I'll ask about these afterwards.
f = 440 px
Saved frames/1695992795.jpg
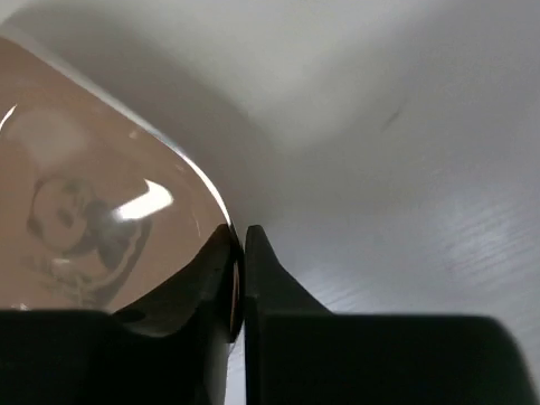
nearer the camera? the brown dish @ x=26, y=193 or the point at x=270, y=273 the point at x=270, y=273
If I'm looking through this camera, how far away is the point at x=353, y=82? around 5.8 inches
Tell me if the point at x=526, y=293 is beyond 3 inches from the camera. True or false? true
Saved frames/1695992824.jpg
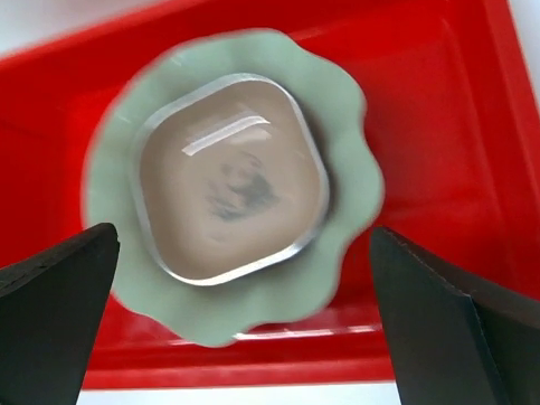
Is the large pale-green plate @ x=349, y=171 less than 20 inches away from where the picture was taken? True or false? true
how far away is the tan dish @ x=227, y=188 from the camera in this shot around 13.9 inches
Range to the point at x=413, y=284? around 4.3 inches
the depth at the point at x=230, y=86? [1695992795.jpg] around 6.0 inches
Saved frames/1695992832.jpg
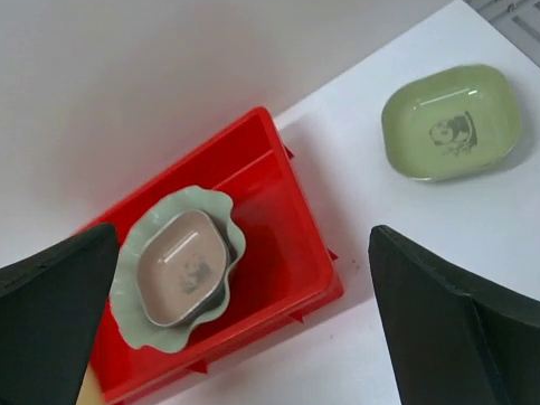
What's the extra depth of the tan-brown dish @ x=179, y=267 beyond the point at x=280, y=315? around 6.6 inches
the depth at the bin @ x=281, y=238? around 23.2 inches
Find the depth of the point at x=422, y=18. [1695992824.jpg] around 13.8 inches
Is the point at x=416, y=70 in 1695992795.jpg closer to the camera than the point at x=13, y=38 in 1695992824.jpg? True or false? true
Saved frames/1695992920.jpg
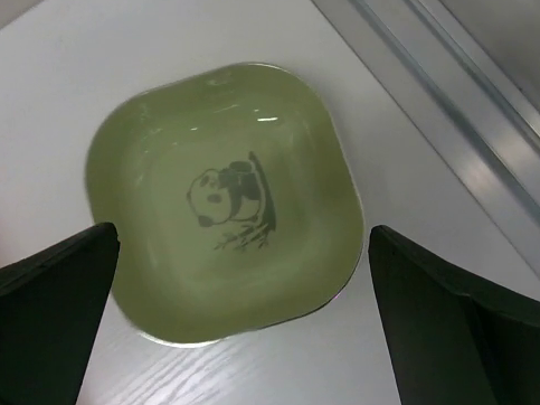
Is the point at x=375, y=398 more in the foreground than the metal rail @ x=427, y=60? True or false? true
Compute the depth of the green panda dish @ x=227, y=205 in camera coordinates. around 10.6 inches
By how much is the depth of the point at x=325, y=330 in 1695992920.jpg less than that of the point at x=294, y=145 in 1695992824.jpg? 2.8 inches
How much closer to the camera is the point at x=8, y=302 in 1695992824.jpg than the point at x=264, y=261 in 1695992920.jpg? 7.0 inches
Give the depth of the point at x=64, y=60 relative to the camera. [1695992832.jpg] around 20.4 inches
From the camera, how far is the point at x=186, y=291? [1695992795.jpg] around 3.5 inches
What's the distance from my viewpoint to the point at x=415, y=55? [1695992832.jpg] around 24.0 inches
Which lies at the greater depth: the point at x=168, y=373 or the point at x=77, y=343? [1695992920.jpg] the point at x=168, y=373
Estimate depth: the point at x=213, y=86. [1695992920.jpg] around 10.1 inches
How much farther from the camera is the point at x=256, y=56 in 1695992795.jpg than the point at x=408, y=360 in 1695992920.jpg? 1.4 inches
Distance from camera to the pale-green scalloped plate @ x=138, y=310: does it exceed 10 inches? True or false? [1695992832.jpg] true
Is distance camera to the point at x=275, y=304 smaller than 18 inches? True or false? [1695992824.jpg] true
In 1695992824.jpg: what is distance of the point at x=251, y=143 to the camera around 13.8 inches
